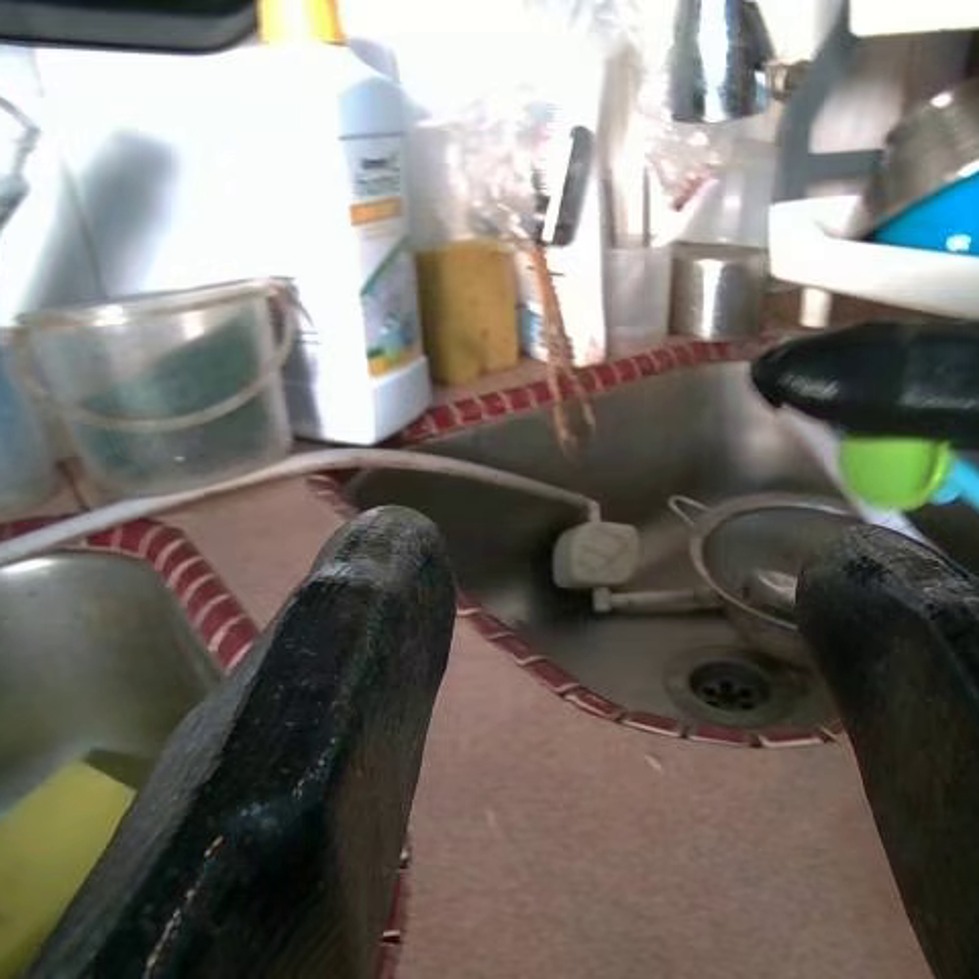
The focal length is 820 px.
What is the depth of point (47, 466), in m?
0.40
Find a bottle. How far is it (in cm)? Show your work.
Location: (355, 376)
Opposite edges: (286, 224), (406, 215)
Span in the image = sqrt((406 - 286)**2 + (224 - 215)**2) = 120 px
Actual span ~ 6.4 cm
Distance = focal length * actual span / span in the image = 820 * 6.4 / 120 = 43.7 cm
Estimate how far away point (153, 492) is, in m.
0.39
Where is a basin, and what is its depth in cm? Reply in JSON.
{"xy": [692, 433], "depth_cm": 65.8}
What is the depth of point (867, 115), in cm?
71.3
